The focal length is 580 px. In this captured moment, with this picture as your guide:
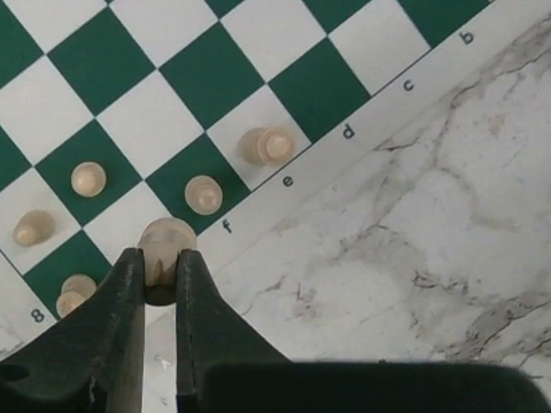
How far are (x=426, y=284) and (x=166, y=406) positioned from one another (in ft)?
0.470

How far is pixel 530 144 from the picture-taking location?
309 mm

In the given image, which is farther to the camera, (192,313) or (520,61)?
(520,61)

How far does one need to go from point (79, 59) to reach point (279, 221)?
0.401ft

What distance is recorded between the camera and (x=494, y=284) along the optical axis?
1.026 ft

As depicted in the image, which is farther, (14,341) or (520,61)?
(520,61)

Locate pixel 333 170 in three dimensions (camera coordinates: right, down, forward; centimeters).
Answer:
(2.7, -1.7, 28.8)

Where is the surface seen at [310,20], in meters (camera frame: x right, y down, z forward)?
(0.016, -0.088, 0.278)

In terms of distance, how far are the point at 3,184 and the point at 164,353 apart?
112 mm

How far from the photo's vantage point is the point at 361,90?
287 mm

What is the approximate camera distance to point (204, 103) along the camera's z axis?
0.892 feet

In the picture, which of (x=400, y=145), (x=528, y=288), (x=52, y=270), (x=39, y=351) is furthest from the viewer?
(x=528, y=288)

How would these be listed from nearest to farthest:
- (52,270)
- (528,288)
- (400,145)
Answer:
(52,270), (400,145), (528,288)

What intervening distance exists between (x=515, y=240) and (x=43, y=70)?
0.247 meters

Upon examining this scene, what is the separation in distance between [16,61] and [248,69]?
0.108 metres

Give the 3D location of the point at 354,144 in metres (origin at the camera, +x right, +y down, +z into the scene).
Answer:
(0.037, -0.030, 0.289)

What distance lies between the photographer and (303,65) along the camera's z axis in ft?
0.918

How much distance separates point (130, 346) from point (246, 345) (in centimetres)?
1.9

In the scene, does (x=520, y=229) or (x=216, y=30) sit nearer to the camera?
(x=216, y=30)

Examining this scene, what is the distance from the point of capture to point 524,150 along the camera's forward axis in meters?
0.308

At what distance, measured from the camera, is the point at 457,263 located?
308mm

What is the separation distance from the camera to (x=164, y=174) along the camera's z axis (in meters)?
0.271

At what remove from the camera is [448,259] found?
1.005ft
